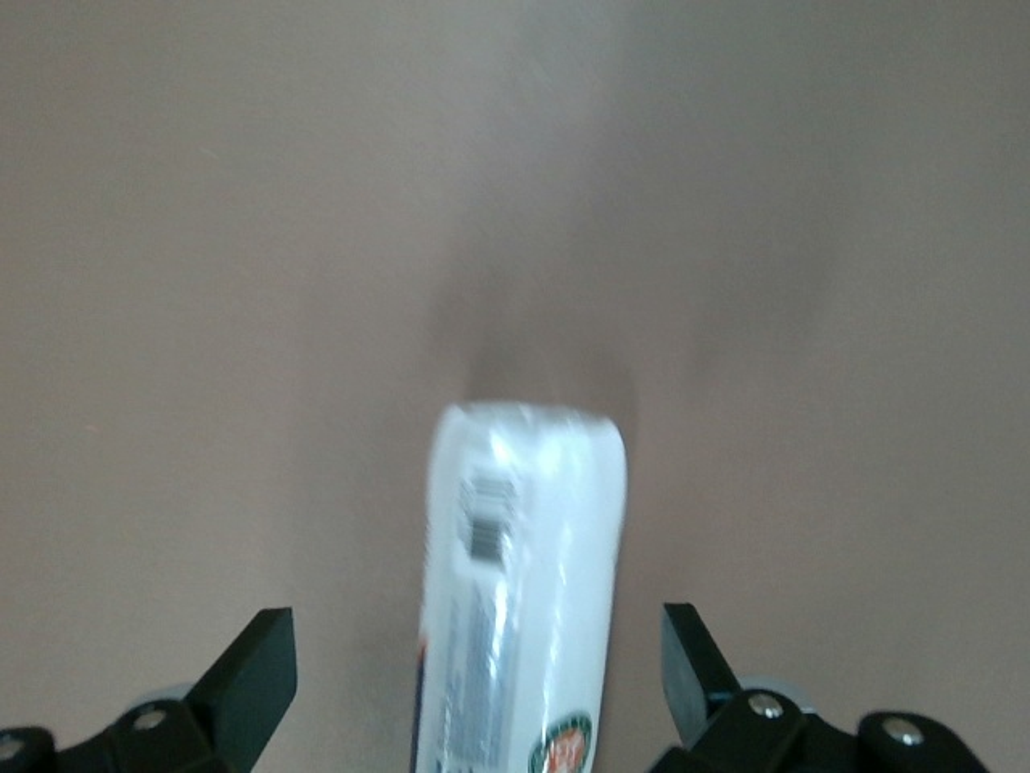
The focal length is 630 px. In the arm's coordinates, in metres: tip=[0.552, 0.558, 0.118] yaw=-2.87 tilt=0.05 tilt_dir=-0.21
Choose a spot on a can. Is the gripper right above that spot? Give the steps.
Can: at (523, 596)
Where the gripper would land: (490, 559)
Gap right in the picture ≈ 0.011 m
Gap up in the picture ≈ -0.013 m
Picture right, in the arm's axes = (cos(yaw), sin(yaw)) = (cos(-2.87), sin(-2.87)) = (-0.963, -0.268)
Picture up, in the arm's axes = (-sin(yaw), cos(yaw)) = (0.268, -0.963)
Move = gap right · picture right + gap up · picture up = 0.011 · (-0.963, -0.268) + (-0.013) · (0.268, -0.963) = (-0.014, 0.010) m
Goal = tip + move = (0.552, 0.558) + (-0.014, 0.010) = (0.538, 0.568) m
Distance to move = √((-0.014)² + 0.010²) = 0.017 m
Lined up (within 0.02 m)? 0.017 < 0.02, so yes
